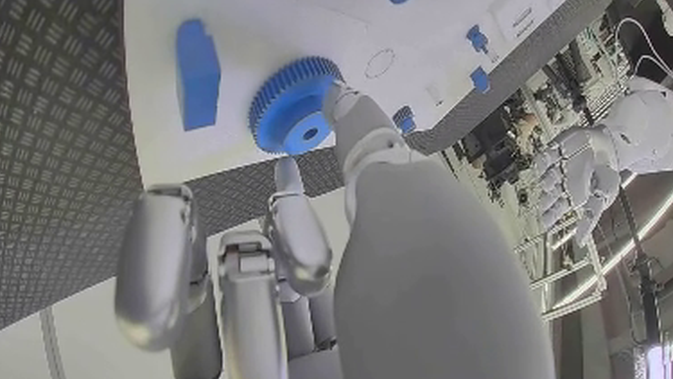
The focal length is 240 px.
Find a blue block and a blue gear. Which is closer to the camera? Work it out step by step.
Blue block: at (198, 69), depth ≈ 5.9 cm
Blue gear: at (284, 115), depth ≈ 12.1 cm
Comparison: 5.9 < 12.1
Answer: blue block
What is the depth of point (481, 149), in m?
1.97
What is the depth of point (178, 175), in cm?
13.0
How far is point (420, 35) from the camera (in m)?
0.15
